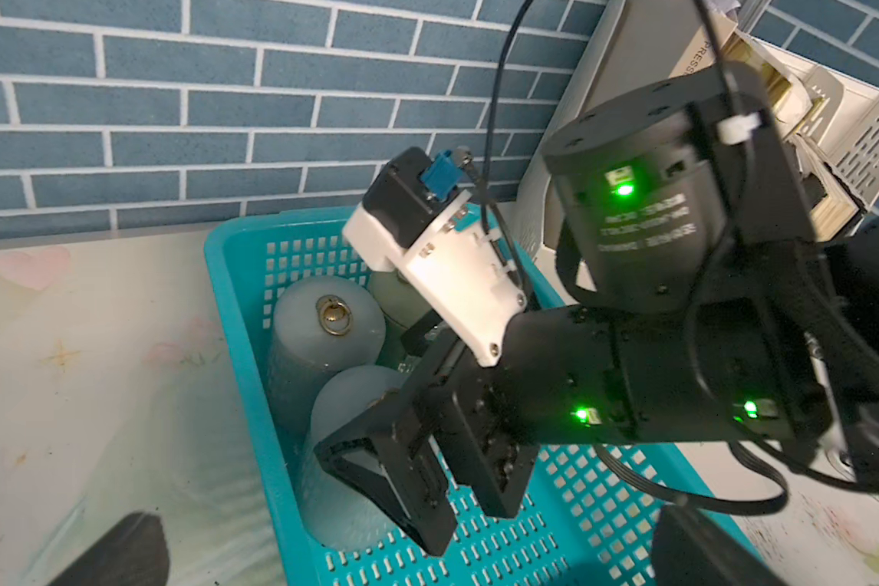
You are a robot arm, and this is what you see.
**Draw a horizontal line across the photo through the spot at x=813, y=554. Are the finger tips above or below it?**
The finger tips appear above the spot at x=813, y=554 in the photo.

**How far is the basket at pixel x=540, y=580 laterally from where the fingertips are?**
Around 3.6 inches to the right.

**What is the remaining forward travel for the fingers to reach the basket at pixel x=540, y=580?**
That'd be 6.1 inches.

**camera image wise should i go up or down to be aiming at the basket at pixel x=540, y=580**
Move the hand down.

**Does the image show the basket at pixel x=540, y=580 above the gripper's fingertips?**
No.

